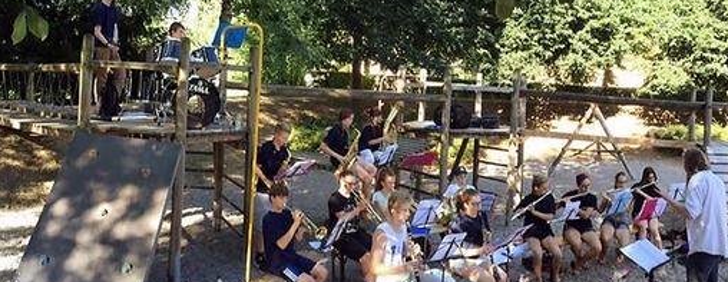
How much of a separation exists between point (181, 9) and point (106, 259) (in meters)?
11.9

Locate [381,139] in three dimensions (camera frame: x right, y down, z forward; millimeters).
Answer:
(253, -20, 10732)

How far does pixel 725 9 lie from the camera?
22.3 m

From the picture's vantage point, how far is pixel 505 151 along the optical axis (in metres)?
19.2

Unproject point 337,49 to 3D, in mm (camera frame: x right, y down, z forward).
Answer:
(-789, -2741, 22850)

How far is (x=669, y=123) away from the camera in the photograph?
80.4 feet

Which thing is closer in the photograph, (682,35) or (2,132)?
(2,132)

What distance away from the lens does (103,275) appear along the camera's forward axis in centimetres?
700

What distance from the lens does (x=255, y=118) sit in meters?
8.17

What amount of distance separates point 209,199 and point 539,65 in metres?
14.5

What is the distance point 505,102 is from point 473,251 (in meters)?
18.5

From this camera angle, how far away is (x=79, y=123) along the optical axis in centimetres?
792

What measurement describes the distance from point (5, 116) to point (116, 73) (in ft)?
7.67

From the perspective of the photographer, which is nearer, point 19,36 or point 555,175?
point 19,36

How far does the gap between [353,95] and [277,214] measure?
249 cm

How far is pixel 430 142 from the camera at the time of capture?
12.4 meters

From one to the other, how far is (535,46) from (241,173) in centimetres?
1173

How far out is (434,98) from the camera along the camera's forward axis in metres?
10.7

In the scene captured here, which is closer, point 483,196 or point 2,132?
point 483,196

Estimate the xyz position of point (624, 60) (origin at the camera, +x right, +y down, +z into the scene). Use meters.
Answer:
(8.75, -2.70, 25.42)

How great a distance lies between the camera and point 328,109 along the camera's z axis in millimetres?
24411

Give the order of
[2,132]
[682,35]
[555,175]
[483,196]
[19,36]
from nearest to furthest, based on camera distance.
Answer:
[19,36] → [483,196] → [2,132] → [555,175] → [682,35]

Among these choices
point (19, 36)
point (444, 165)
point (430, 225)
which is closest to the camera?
point (19, 36)
